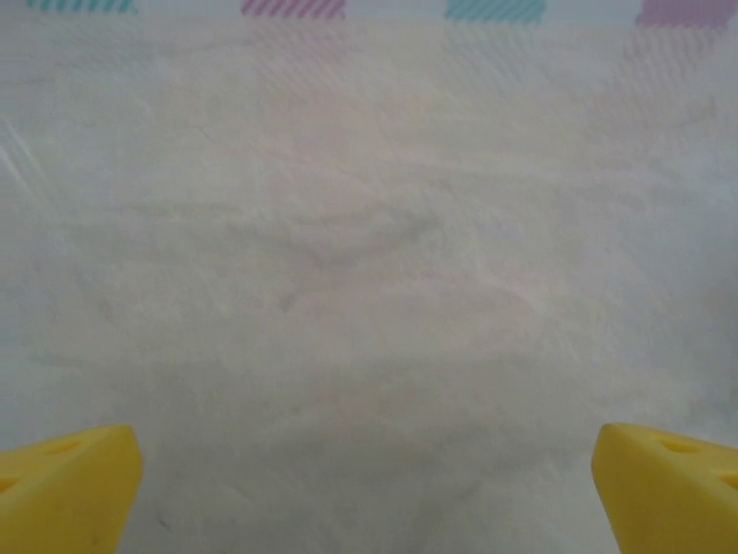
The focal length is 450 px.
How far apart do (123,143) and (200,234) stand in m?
0.090

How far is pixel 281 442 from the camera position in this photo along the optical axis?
15.2 centimetres

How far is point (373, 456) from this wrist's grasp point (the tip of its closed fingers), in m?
0.063

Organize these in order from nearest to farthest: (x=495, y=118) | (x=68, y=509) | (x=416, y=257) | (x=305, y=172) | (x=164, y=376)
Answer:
1. (x=68, y=509)
2. (x=164, y=376)
3. (x=416, y=257)
4. (x=305, y=172)
5. (x=495, y=118)

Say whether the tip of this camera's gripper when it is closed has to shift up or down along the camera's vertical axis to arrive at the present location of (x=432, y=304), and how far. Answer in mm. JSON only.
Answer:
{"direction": "up", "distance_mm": 24}

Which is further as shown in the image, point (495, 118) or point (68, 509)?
point (495, 118)

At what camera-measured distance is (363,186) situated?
23.6 cm

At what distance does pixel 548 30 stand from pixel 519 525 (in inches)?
14.92

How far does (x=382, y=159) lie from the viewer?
25.1 centimetres

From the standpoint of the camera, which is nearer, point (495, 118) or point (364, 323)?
point (364, 323)

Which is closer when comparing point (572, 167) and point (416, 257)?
point (416, 257)

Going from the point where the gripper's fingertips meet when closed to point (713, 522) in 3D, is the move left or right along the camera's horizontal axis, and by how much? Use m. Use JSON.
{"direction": "right", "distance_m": 0.049}

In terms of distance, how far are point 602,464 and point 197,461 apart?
11.9 cm

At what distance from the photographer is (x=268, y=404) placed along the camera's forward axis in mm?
160

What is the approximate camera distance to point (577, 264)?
0.684 feet

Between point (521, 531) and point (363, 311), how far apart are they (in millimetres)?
94

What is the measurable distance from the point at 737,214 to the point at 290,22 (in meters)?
0.331

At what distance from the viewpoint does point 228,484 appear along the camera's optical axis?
14.3cm

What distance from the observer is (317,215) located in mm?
221

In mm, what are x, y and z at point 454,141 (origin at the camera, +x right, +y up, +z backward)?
(54, 80, -265)

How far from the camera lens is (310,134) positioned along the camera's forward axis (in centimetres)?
26.4

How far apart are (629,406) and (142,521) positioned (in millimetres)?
170

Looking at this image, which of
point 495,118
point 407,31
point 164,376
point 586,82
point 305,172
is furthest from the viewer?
point 407,31

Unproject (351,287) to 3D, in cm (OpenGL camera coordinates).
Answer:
(-0.5, -0.4, -19.5)

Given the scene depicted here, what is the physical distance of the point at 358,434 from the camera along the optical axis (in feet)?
0.508

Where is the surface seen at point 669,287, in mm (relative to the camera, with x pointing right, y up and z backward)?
(138, -4, -202)

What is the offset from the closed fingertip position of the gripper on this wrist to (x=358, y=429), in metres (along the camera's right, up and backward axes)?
(-0.002, -0.017, -0.063)
